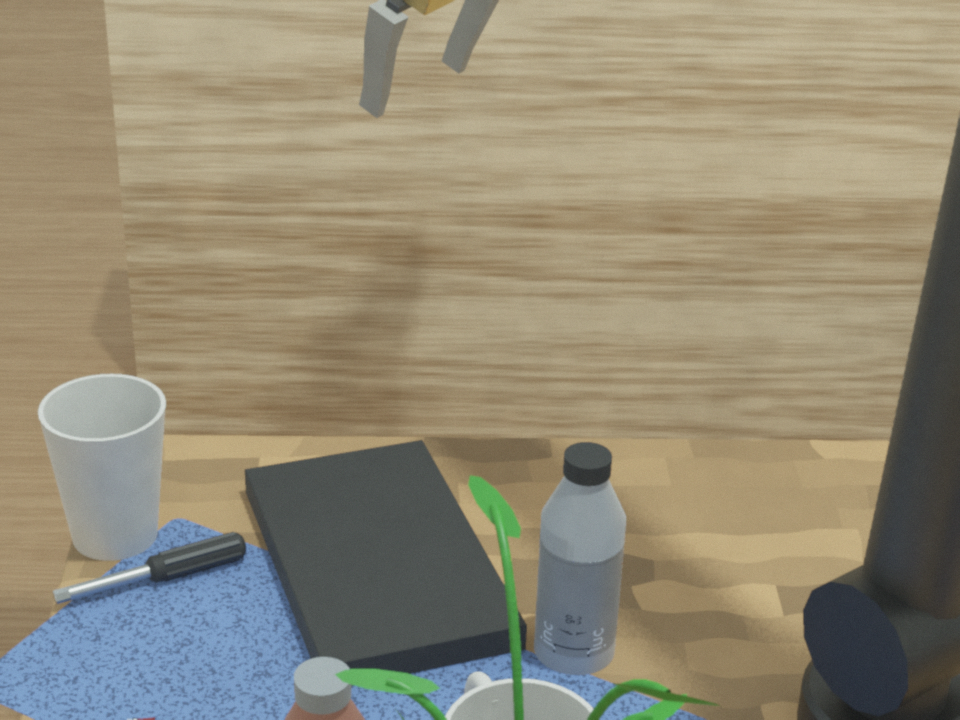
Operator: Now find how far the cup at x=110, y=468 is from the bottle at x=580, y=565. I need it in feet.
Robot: 1.1 ft
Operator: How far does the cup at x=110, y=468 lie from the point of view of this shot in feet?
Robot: 3.8 ft
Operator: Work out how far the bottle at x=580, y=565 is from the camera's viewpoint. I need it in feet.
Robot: 3.5 ft
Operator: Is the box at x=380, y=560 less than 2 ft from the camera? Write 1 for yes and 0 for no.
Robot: 0
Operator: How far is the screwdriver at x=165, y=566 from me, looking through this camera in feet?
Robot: 3.9 ft
